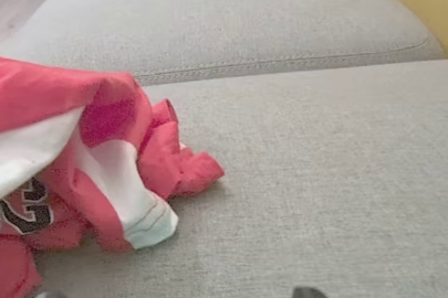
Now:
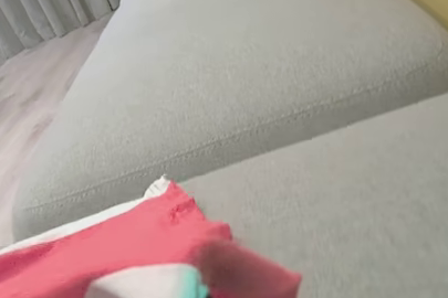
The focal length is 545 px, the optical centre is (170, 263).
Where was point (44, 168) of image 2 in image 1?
[24, 54]
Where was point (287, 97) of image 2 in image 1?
[288, 41]
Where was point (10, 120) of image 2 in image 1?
out of view
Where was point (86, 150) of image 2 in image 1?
[75, 46]
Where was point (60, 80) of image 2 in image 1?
[2, 17]
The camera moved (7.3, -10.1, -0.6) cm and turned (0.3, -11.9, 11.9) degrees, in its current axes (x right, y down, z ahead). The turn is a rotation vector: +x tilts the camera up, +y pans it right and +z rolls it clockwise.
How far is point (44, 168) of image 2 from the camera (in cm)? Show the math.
Same point in image 1: (24, 54)
Lens distortion: small
Corrected for the turn = (24, 54) rotated by (-0.3, 11.9, -11.9) degrees = (102, 87)
Parallax in y = 87 - 168 = -81 px
Pixels from centre = 87 - 263 = -176 px
Depth = (focal length * move down - pixels from centre * move ahead) / parallax = (545 * (-10.1) - (-176) * (-0.6)) / (-81) = (-5504.5 - 105.6) / (-81) = -5610.1 / (-81) = 69.3 cm
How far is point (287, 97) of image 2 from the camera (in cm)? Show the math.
Same point in image 1: (288, 41)
Lens distortion: small
Corrected for the turn = (288, 41) rotated by (-0.3, 11.9, -11.9) degrees = (360, -2)
Parallax in y = -2 - 97 = -99 px
Pixels from centre = -2 - 263 = -265 px
Depth = (focal length * move down - pixels from centre * move ahead) / parallax = (545 * (-10.1) - (-265) * (-0.6)) / (-99) = (-5504.5 - 159) / (-99) = -5663.5 / (-99) = 57.2 cm
